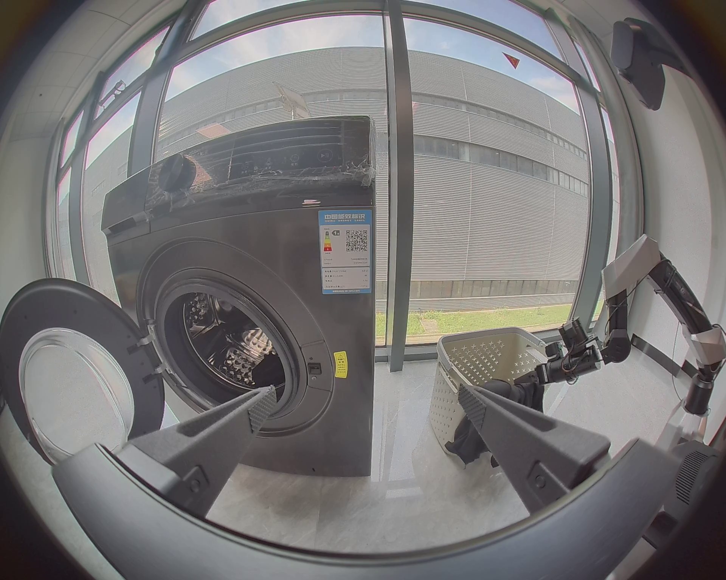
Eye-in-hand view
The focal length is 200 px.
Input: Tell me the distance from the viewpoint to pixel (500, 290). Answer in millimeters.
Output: ~986 millimeters.
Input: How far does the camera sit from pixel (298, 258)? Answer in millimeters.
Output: ~246 millimeters.
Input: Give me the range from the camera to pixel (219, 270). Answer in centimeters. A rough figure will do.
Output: ~26 centimeters.
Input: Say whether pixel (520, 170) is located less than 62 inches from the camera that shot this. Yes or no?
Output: Yes.
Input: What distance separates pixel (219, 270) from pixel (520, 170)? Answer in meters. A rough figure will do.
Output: ~1.32 meters.
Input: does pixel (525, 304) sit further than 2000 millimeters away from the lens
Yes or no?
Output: No.
